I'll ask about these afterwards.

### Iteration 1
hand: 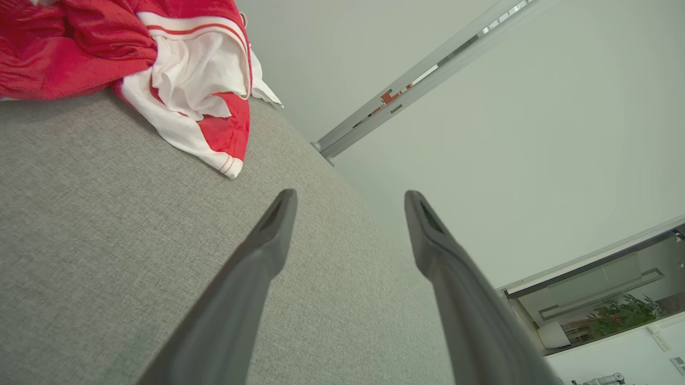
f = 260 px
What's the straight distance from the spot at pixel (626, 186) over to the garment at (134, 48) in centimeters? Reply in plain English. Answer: The spot at pixel (626, 186) and the garment at (134, 48) sit about 126.4 centimetres from each other.
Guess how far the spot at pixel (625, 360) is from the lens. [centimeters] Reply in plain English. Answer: The camera is separated from the spot at pixel (625, 360) by 250.4 centimetres.
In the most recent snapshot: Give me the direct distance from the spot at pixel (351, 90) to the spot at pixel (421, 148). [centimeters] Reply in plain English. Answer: The actual distance between the spot at pixel (351, 90) and the spot at pixel (421, 148) is close to 27.4 centimetres.
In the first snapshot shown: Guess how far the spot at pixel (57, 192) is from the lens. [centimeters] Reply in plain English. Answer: Seen from the camera, the spot at pixel (57, 192) lies at a depth of 14.7 centimetres.

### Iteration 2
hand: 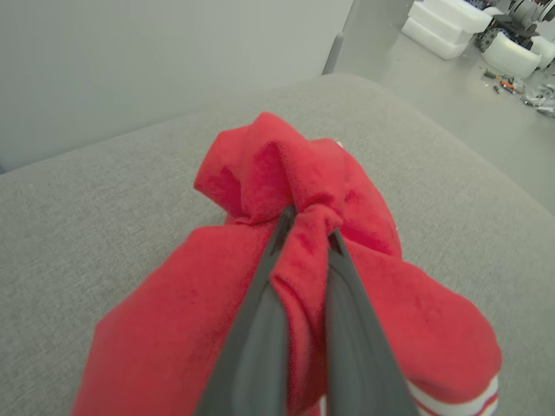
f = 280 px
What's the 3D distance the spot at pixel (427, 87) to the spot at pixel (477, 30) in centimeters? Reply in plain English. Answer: distance from the spot at pixel (427, 87) to the spot at pixel (477, 30) is roughly 60.5 centimetres
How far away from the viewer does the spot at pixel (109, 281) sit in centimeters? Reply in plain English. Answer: Seen from the camera, the spot at pixel (109, 281) lies at a depth of 18.7 centimetres.
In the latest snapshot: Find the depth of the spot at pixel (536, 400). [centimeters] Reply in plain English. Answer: In camera coordinates, the spot at pixel (536, 400) has a depth of 21.3 centimetres.
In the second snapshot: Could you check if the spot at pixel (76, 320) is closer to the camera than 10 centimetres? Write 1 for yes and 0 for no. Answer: 0
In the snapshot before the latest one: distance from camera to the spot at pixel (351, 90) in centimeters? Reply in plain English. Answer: As far as I can tell, the spot at pixel (351, 90) is 69.9 centimetres from the camera.
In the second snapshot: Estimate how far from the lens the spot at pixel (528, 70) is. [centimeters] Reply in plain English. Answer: The distance between the camera and the spot at pixel (528, 70) comes out to 177.1 centimetres.
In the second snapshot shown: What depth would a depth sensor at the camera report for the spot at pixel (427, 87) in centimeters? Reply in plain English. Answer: Seen from the camera, the spot at pixel (427, 87) lies at a depth of 148.8 centimetres.
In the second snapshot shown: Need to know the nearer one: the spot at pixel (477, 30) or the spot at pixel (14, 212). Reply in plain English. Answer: When the spot at pixel (477, 30) and the spot at pixel (14, 212) are compared by distance to the camera, the closer is the spot at pixel (14, 212).
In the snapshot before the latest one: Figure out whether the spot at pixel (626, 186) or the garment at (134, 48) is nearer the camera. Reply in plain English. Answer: The garment at (134, 48) and the spot at pixel (626, 186) differ in depth, and the closer of them is the garment at (134, 48).
